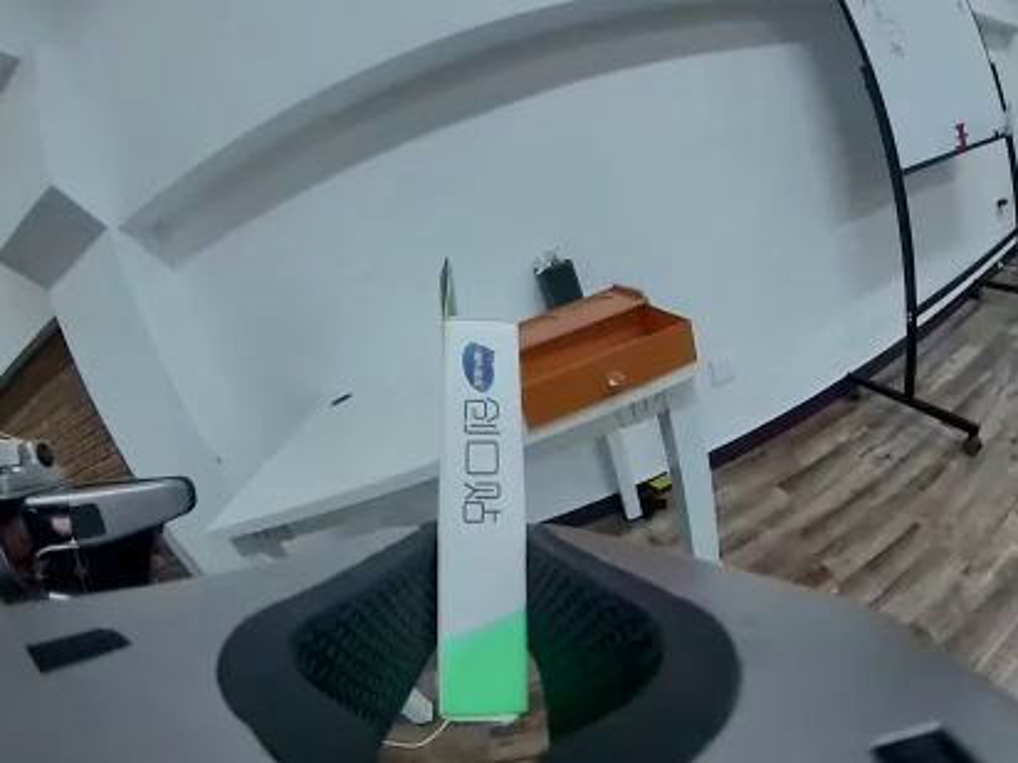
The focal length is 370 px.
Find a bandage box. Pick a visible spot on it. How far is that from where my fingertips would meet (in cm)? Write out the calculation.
Where the fingertips would meet: pixel (455, 512), depth ≈ 10.7 cm
Bandage box: pixel (480, 507), depth ≈ 9.6 cm
Forward = object depth - fingertip depth = 9.6 - 10.7 = -1.1 cm
Right of the fingertips ≈ 0.8 cm
Down from the fingertips ≈ -0.7 cm
Distance = √(forward² + right² + down²) = √((-1.1)² + 0.8² + (-0.7)²) = 1.5 cm
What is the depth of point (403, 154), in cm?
99.0
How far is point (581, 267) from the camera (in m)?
1.085
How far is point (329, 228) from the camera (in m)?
1.022
